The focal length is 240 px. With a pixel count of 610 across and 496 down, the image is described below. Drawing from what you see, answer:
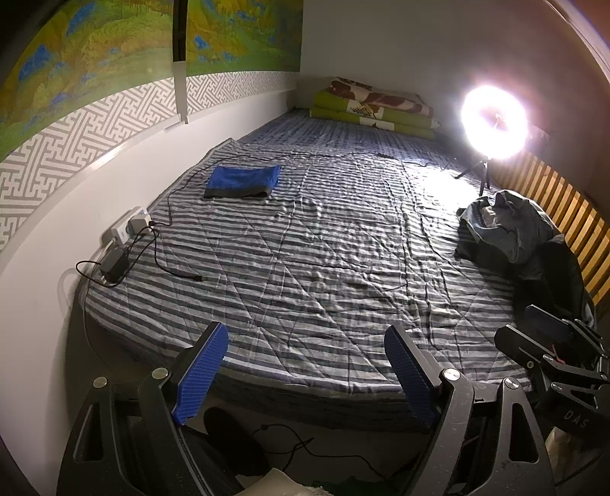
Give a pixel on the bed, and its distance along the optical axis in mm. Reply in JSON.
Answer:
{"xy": [305, 290], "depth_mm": 401}

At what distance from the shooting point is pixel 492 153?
0.649 m

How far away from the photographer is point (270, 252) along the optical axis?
0.462 m

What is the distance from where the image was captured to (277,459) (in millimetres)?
451

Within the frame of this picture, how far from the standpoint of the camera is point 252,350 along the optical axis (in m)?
0.317

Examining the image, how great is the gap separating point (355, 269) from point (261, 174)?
16.18 inches

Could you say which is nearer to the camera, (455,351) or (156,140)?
(455,351)

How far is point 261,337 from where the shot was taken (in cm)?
33.4

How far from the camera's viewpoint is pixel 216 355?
0.331 feet

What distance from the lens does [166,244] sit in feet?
1.542

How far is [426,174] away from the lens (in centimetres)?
78.3

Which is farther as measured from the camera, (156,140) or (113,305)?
(156,140)

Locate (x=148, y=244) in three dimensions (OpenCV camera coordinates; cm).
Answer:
(-37.2, -3.4, 46.5)

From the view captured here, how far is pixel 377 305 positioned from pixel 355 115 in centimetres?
141.4

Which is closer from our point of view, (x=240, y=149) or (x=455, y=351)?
(x=455, y=351)

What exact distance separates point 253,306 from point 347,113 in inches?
57.65

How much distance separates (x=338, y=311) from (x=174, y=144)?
0.702 m

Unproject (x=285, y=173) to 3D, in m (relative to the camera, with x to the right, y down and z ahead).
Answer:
(-0.064, -0.271, 0.715)

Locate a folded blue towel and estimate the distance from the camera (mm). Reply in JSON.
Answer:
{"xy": [242, 181], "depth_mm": 636}
